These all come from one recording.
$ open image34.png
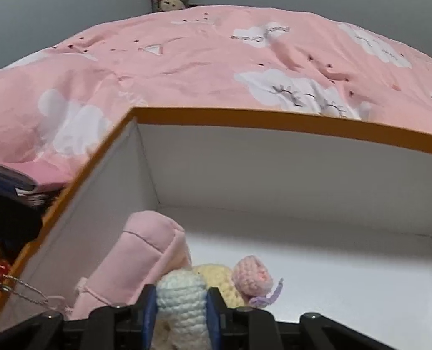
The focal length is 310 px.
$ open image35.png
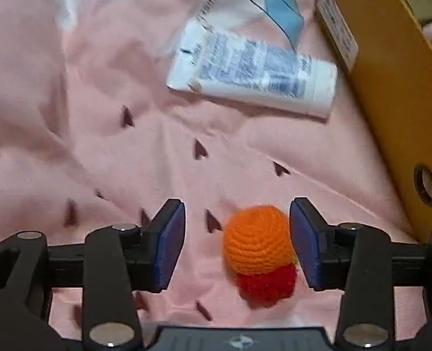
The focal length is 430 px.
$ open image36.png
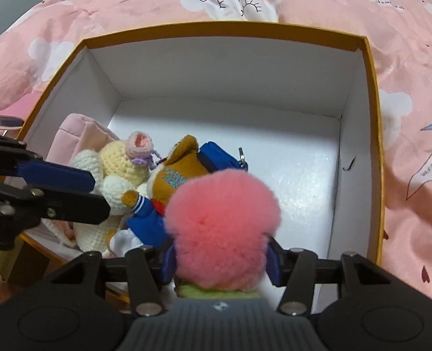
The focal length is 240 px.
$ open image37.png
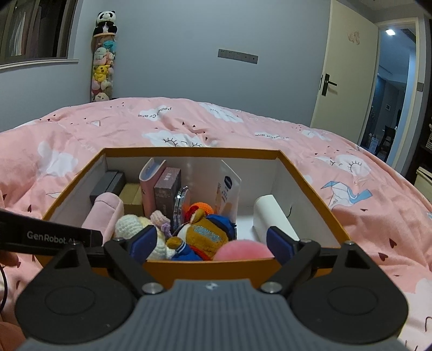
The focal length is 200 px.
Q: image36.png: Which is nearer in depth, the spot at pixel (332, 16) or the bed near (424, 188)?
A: The bed near (424, 188) is closer.
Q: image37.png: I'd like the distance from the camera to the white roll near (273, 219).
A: About 264 millimetres.
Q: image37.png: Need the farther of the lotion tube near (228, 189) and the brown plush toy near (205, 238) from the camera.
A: That would be the lotion tube.
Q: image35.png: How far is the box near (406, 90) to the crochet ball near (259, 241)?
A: Roughly 123 millimetres.
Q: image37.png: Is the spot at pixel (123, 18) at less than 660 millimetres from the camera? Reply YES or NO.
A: NO.
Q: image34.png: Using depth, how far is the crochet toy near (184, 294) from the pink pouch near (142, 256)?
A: Looks like 38 millimetres.
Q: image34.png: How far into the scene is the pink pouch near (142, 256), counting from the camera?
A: It's roughly 159 millimetres from the lens.
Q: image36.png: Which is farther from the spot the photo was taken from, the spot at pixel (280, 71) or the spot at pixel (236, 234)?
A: The spot at pixel (280, 71) sits farther back.
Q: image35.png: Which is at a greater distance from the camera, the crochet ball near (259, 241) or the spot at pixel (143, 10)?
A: My answer is the spot at pixel (143, 10).
